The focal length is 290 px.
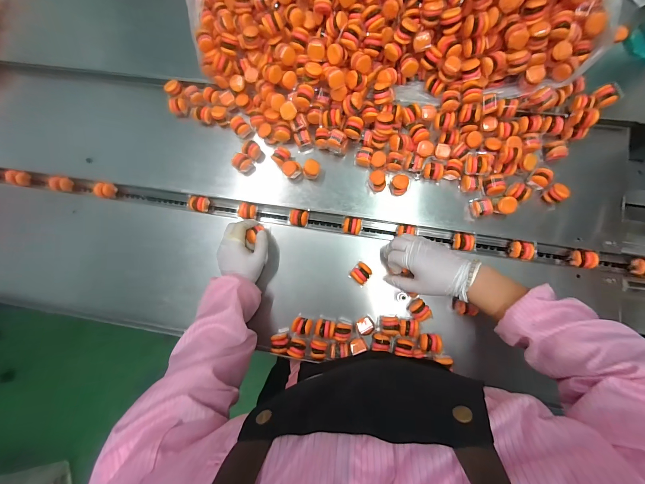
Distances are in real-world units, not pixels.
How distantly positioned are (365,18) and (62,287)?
797 mm

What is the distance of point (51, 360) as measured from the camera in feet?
4.538

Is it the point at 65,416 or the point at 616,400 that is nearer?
the point at 616,400

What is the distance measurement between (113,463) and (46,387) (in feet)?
5.397

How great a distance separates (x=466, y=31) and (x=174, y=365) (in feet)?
2.209

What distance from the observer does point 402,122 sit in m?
0.520

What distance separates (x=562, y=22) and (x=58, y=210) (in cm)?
96.8

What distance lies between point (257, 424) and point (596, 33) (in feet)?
2.331

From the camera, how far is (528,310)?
1.165 feet

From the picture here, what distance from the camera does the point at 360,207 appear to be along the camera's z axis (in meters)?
0.536

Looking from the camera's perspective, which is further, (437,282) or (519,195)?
(519,195)

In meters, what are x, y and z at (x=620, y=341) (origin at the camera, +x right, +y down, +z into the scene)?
(0.329, 0.110, 0.317)

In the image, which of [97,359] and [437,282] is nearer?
[437,282]

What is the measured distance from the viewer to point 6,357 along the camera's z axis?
129.3 centimetres

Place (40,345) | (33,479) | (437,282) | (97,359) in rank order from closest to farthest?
(437,282) < (33,479) < (40,345) < (97,359)

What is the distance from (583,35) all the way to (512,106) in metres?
0.143

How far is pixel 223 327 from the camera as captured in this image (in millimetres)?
432

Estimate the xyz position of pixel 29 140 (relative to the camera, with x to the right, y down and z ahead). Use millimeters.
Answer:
(-895, -311, 876)

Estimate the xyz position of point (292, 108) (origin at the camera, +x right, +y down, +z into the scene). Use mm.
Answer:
(-52, -234, 504)

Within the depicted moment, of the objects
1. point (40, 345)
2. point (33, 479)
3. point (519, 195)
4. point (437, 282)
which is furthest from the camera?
point (40, 345)

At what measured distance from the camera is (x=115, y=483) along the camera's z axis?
259mm

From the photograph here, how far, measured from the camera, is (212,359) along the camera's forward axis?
0.400m

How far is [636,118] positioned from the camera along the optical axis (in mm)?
635
